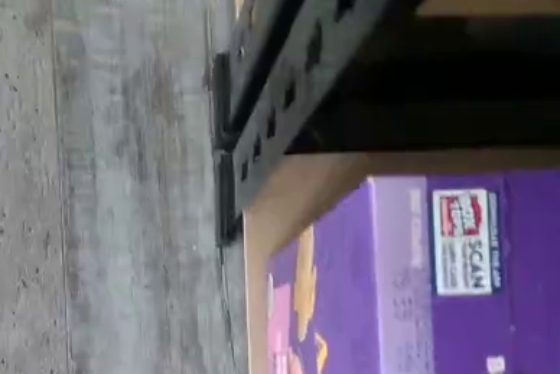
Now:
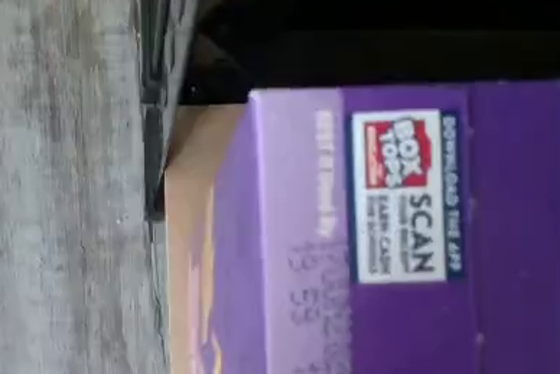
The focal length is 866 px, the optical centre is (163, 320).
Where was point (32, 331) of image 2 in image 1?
[124, 339]
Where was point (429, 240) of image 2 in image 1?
[480, 268]
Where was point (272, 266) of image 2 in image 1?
[383, 284]
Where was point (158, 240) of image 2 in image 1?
[227, 262]
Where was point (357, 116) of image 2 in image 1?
[435, 192]
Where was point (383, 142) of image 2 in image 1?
[451, 208]
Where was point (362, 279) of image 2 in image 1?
[439, 292]
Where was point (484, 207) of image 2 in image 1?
[513, 248]
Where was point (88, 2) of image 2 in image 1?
[169, 67]
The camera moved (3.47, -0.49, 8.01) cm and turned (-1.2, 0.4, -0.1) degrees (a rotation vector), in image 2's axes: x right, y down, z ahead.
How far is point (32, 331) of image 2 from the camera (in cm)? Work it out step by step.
Same point in image 1: (124, 339)
Lens distortion: small
Corrected for the turn = (124, 339) rotated by (1.2, -0.4, 0.1) degrees = (118, 321)
Disparity in x = 118 - 32 = 86 px
Pixels from centre = 118 - 163 = -45 px
Depth = (focal length · move right - pixels from centre · move ahead) / disparity = (866 · 3.47 - (-45) · 8.01) / 86 = (3005.02 - (-360.45)) / 86 = 3365.47 / 86 = 39.1 cm
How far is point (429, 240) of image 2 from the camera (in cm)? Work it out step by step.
Same point in image 1: (480, 268)
Lens distortion: small
Corrected for the turn = (480, 268) rotated by (1.2, -0.4, 0.1) degrees = (474, 250)
Disparity in x = 474 - 429 = 45 px
Pixels from centre = 474 - 163 = 311 px
Depth = (focal length · move right - pixels from centre · move ahead) / disparity = (866 · 3.47 - 311 · 8.01) / 45 = (3005.02 - 2491.11) / 45 = 513.91 / 45 = 11.4 cm
